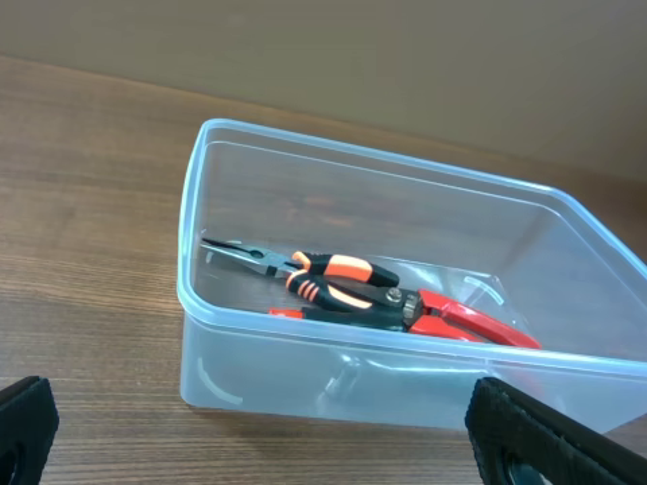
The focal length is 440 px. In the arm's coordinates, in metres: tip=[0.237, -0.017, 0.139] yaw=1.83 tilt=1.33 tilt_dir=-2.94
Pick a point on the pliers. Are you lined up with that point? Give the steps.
Pliers: at (339, 276)
Spot straight below the gripper: below the picture
Gap right in the picture: about 0.098 m
Gap up in the picture: about 0.207 m
Picture right, in the arm's axes = (cos(yaw), sin(yaw)) = (cos(1.83), sin(1.83)) = (-0.256, 0.967)
Picture up, in the arm's axes = (-sin(yaw), cos(yaw)) = (-0.967, -0.256)
Move = gap right * picture right + gap up * picture up = 0.098 * (-0.256, 0.967) + 0.207 * (-0.967, -0.256) = (-0.225, 0.042) m
New position = tip + move = (0.237, -0.017) + (-0.225, 0.042) = (0.012, 0.025) m
Distance to move = sqrt((-0.225)^2 + 0.042^2) = 0.229 m
Lined up (within 0.02 m)? 0.229 >= 0.02, so no
